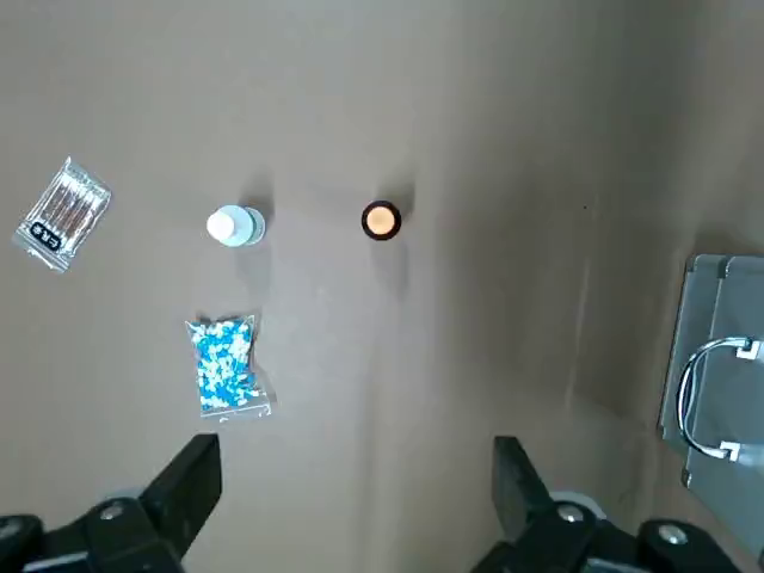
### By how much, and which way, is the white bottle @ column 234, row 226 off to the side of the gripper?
Roughly 16.0 centimeters left.

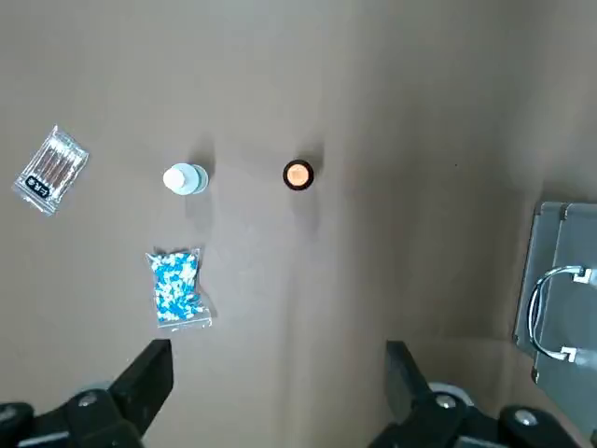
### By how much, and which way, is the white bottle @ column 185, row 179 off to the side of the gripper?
Roughly 15.9 centimeters left.

